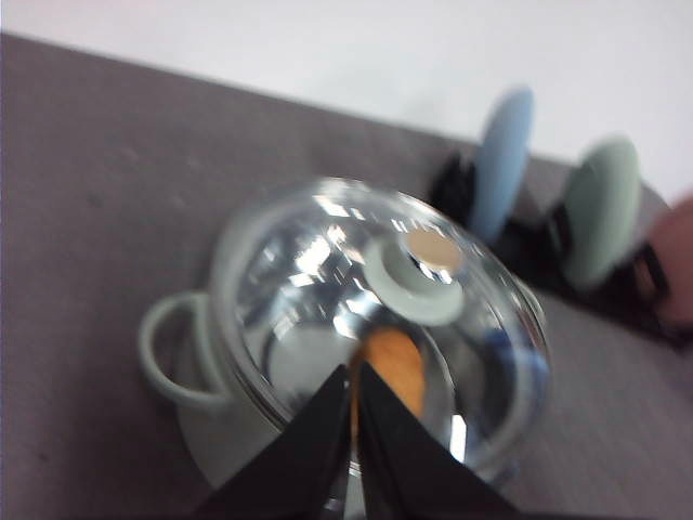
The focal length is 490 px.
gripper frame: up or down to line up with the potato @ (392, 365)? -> You'd move down.
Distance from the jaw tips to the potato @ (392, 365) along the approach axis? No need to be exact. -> About 0.19 meters.
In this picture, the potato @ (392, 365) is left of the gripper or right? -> Going by the photo, right.
